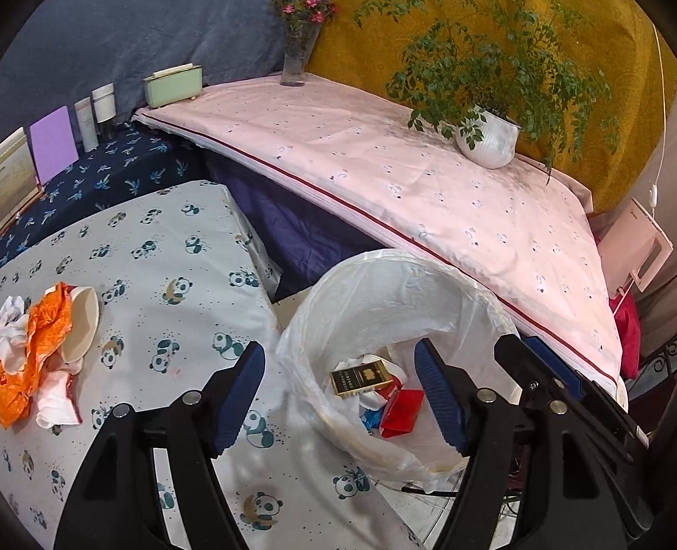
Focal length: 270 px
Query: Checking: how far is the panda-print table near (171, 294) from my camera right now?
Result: About 24.6 centimetres
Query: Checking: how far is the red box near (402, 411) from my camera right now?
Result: About 38.5 centimetres
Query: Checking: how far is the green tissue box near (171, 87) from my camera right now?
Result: About 54.1 centimetres
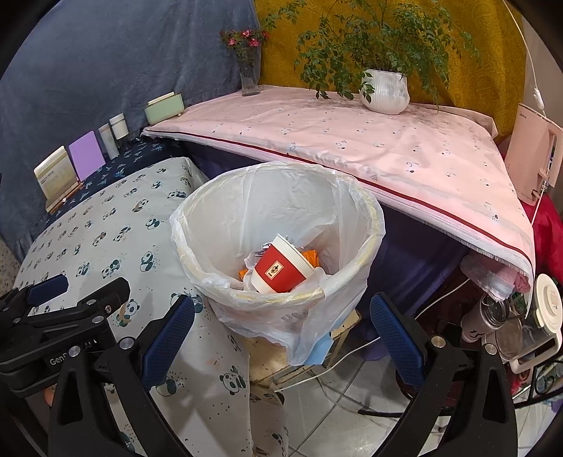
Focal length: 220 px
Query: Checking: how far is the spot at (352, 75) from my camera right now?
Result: About 48.6 centimetres
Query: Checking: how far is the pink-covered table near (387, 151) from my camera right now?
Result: About 30.6 centimetres
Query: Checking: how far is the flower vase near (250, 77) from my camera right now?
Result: About 90.0 centimetres
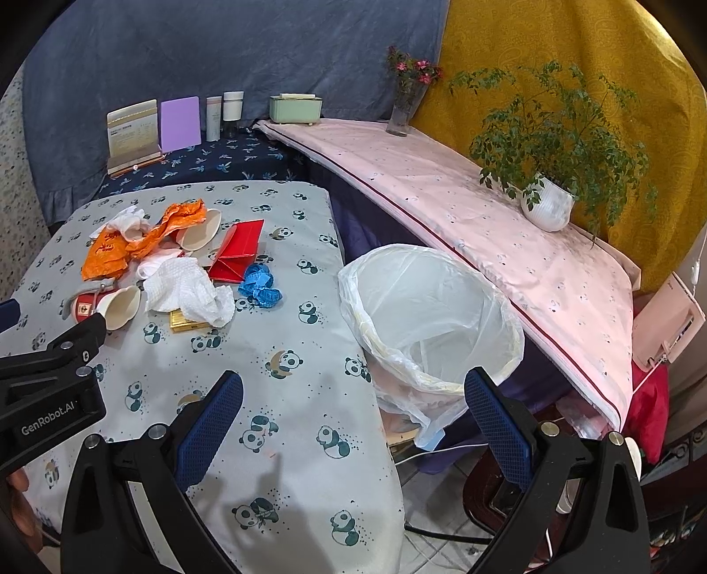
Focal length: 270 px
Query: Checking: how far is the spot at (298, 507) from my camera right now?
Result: About 16.7 centimetres
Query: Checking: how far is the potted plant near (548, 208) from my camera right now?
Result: About 56.1 centimetres
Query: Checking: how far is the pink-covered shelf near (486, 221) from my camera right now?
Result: About 53.8 centimetres
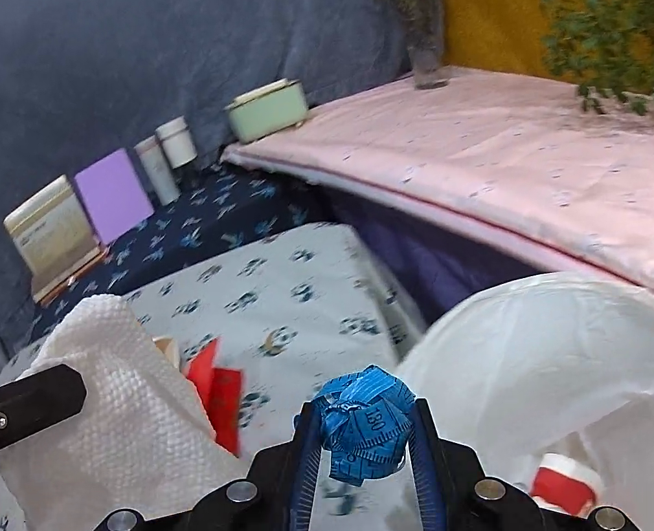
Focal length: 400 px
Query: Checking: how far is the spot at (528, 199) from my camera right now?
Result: About 36.0 centimetres
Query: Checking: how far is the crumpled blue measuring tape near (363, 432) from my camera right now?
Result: About 11.3 centimetres
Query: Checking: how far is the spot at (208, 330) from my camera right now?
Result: About 40.9 centimetres
